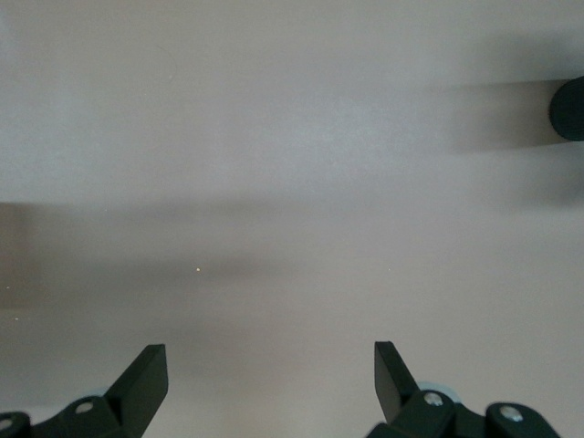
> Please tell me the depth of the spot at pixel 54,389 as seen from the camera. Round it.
Its depth is about 61 centimetres.
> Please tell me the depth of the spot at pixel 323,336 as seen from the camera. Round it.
Its depth is about 60 centimetres.
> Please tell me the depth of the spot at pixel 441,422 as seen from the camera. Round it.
Its depth is about 9 centimetres.
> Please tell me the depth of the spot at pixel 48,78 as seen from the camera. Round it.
Its depth is about 53 centimetres.
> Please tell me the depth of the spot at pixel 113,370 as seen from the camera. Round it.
Its depth is about 60 centimetres.
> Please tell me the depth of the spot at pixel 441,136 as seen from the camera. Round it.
Its depth is about 56 centimetres.
